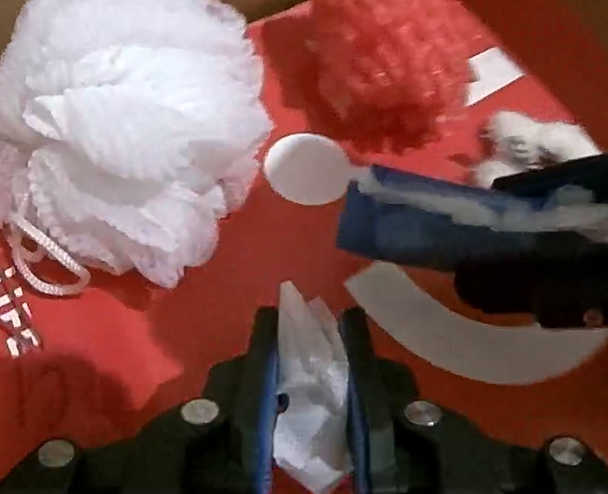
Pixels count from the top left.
Ranking the spot at (149, 372) and the spot at (243, 417) by depth, the farther comes out as the spot at (149, 372).
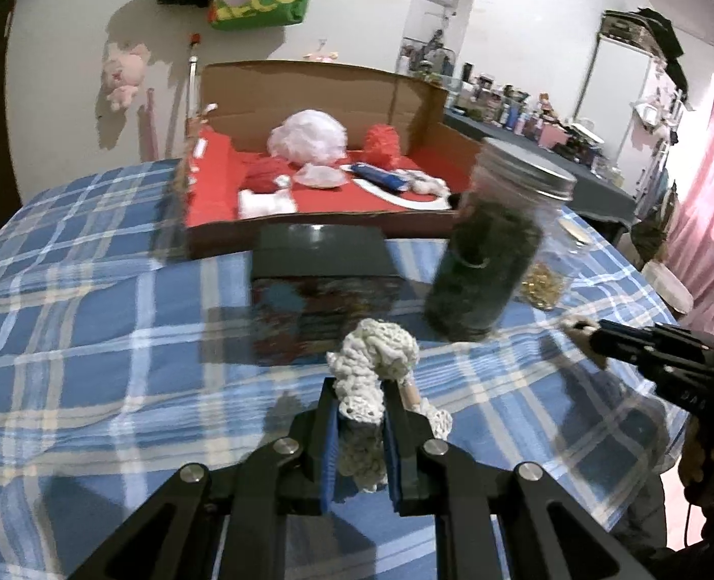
Ranking the spot at (508, 408) and the spot at (596, 211) by depth, the farther comes out as the spot at (596, 211).
